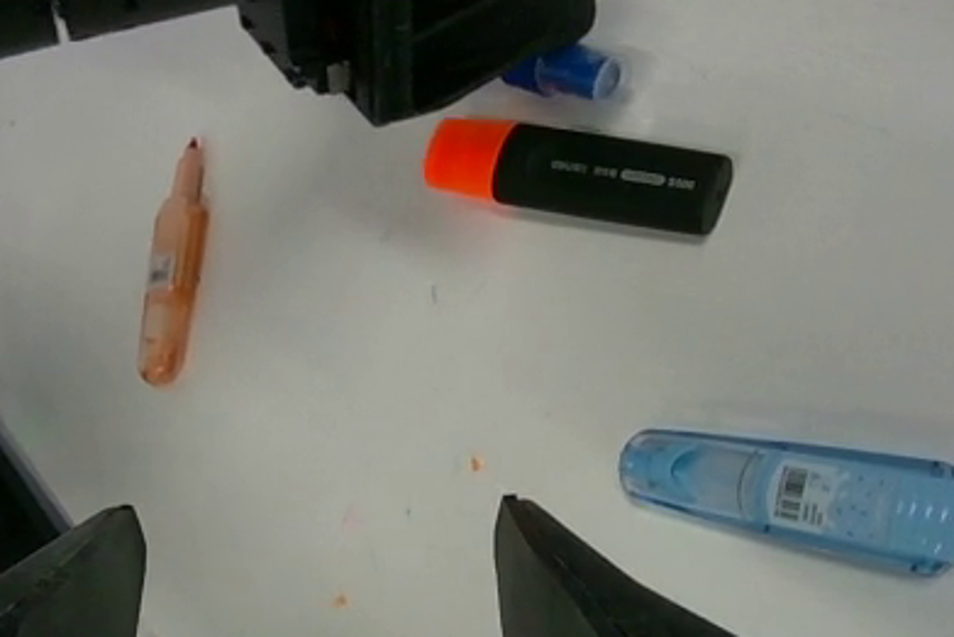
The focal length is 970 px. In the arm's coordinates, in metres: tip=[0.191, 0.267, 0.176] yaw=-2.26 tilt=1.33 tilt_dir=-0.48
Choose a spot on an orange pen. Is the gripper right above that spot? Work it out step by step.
Orange pen: at (186, 215)
Spot straight below the gripper: (707, 626)
Offset right in the image ≈ -0.195 m
Offset up in the image ≈ 0.198 m
Image right, in the arm's axes = (cos(yaw), sin(yaw)) = (cos(-2.26), sin(-2.26)) = (-0.636, -0.772)
Image up, in the arm's axes = (-sin(yaw), cos(yaw)) = (0.772, -0.636)
Move = offset right × image right + offset up × image up = -0.195 × (-0.636, -0.772) + 0.198 × (0.772, -0.636) = (0.277, 0.025) m
Target = tip + move = (0.191, 0.267) + (0.277, 0.025) = (0.468, 0.292) m
Distance to move = √(0.277² + 0.025²) = 0.278 m
Lined up (within 0.02 m)? 0.278 ≥ 0.02, so no
